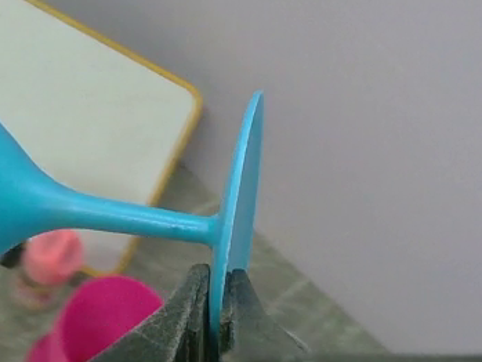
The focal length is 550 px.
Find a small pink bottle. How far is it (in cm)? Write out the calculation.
Location: (54, 253)
Edge pixels: (22, 258), (71, 277)
Size in pixels = √((71 - 22)² + (277 - 258)²) = 53 px
Actual size ≈ 4.3 cm
Depth = focal length · actual size / size in pixels = 550 · 4.3 / 53 = 44.6 cm
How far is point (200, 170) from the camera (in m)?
0.66
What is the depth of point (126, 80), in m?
0.52
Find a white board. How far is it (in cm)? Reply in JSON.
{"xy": [100, 118], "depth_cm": 51.6}
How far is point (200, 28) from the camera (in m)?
0.52
